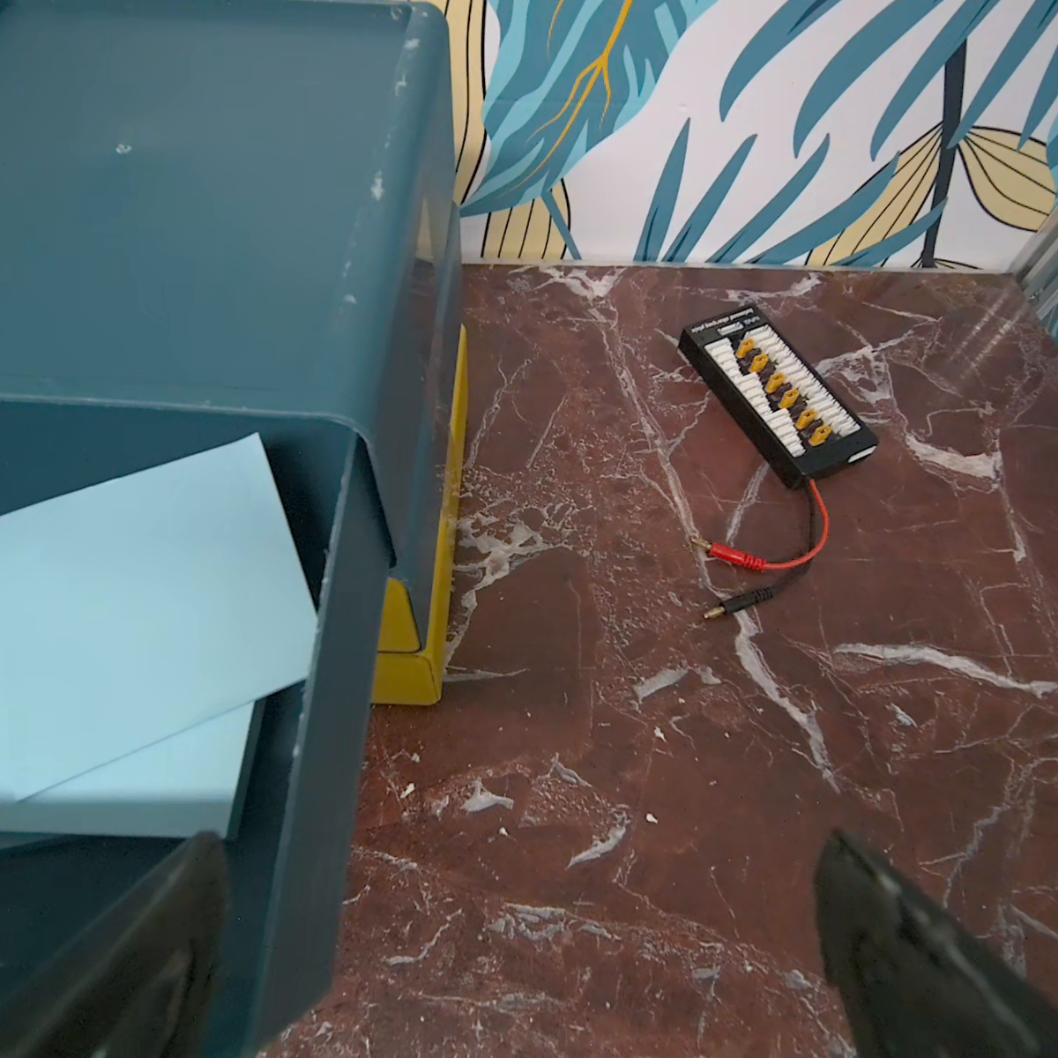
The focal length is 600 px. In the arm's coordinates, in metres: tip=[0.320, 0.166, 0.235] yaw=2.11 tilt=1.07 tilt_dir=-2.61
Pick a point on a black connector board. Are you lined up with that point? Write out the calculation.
Black connector board: at (783, 406)
Going straight down, the gripper lands at: (510, 926)
Error right in the picture ≈ 0.188 m
Error up in the picture ≈ 0.293 m
Picture right, in the arm's axes = (cos(yaw), sin(yaw)) = (cos(2.11), sin(2.11)) = (-0.513, 0.858)
Picture up, in the arm's axes = (-sin(yaw), cos(yaw)) = (-0.858, -0.513)
Move = error right · picture right + error up · picture up = 0.188 · (-0.513, 0.858) + 0.293 · (-0.858, -0.513) = (-0.348, 0.011) m
Target = tip + move = (0.320, 0.166) + (-0.348, 0.011) = (-0.028, 0.177) m
Distance to move = √((-0.348)² + 0.011²) = 0.348 m
Lined up (within 0.02 m)? 0.348 ≥ 0.02, so no
